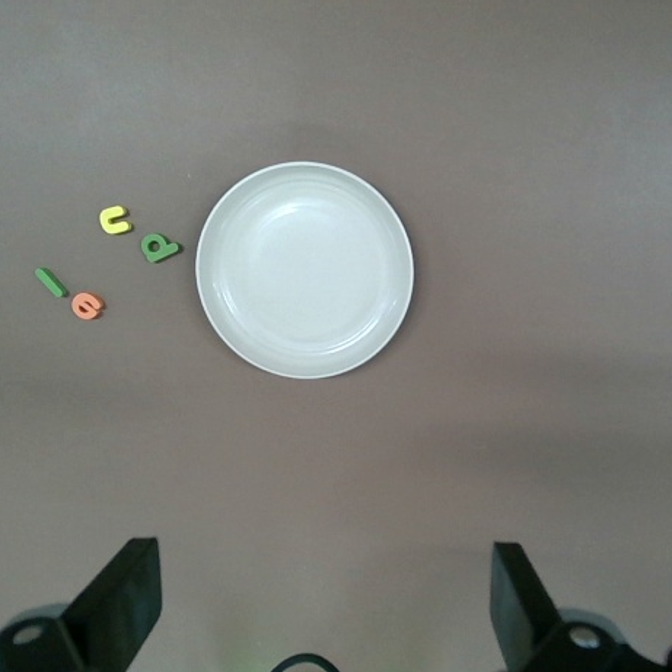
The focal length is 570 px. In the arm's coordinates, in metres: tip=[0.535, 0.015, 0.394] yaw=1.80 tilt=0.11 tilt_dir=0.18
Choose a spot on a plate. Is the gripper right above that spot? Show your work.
Plate: pixel (303, 255)
Going straight down, the gripper lands at: (354, 321)
Offset right in the picture ≈ -0.047 m
Offset up in the picture ≈ 0.063 m
Picture right, in the arm's axes = (cos(yaw), sin(yaw)) = (cos(1.80), sin(1.80)) = (-0.227, 0.974)
Picture up, in the arm's axes = (-sin(yaw), cos(yaw)) = (-0.974, -0.227)
Move = offset right × picture right + offset up × picture up = -0.047 × (-0.227, 0.974) + 0.063 × (-0.974, -0.227) = (-0.051, -0.060) m
Target = tip + move = (0.535, 0.015) + (-0.051, -0.060) = (0.484, -0.045) m
Length of the move = √((-0.051)² + (-0.060)²) = 0.079 m
Lined up (within 0.02 m)? 0.079 ≥ 0.02, so no
